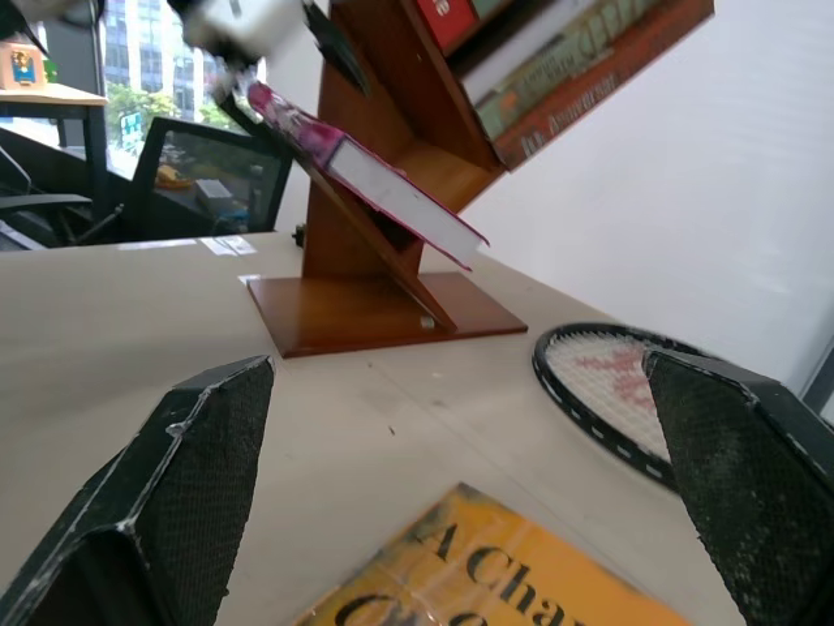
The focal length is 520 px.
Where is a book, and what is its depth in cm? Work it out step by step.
Pixel: (372, 175)
Opposite edges: (351, 189), (374, 154)
Size in the image = √((374 - 351)² + (189 - 154)²) = 42 px
Actual size ≈ 2.9 cm
Depth = focal length · actual size / size in the image = 520 · 2.9 / 42 = 35.9 cm
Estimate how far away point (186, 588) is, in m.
0.07
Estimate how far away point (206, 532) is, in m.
0.07
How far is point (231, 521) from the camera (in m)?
0.08
